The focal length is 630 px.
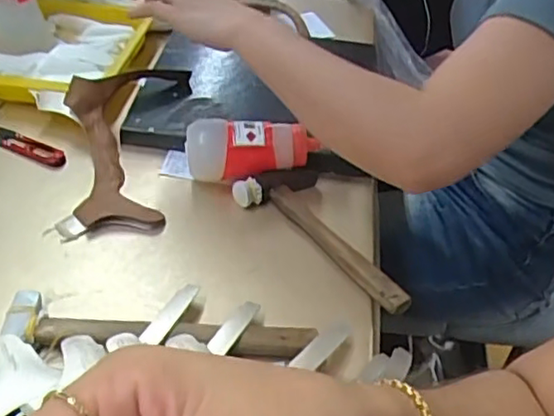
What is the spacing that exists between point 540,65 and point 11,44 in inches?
25.25

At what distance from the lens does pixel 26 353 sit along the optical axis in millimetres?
466

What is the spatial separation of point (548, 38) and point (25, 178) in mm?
526

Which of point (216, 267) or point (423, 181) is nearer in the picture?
point (423, 181)

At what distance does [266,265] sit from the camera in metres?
0.595

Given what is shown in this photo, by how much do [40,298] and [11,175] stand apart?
198 millimetres

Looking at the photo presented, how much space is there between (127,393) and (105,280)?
413mm

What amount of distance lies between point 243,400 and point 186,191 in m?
0.516

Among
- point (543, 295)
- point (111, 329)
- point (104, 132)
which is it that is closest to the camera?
point (111, 329)

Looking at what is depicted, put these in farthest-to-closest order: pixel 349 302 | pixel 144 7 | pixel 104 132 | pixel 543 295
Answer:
pixel 543 295 → pixel 104 132 → pixel 144 7 → pixel 349 302

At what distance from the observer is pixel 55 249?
1.946 ft

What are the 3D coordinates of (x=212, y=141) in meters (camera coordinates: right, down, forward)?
(-0.067, -0.070, 0.657)

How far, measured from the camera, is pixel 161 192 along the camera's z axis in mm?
662

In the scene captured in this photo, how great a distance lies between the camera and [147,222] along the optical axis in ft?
2.051

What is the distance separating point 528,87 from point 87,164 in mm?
451

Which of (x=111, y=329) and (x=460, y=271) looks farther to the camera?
(x=460, y=271)

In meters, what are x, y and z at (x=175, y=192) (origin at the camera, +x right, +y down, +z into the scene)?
(-0.107, -0.016, 0.669)

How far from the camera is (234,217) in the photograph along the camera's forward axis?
65.3 centimetres

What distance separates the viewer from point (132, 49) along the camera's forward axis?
0.867m

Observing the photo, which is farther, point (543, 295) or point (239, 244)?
point (543, 295)

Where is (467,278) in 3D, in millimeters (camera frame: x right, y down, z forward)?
(234, 86, 772)

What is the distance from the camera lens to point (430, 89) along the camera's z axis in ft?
1.700

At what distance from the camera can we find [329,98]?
547mm
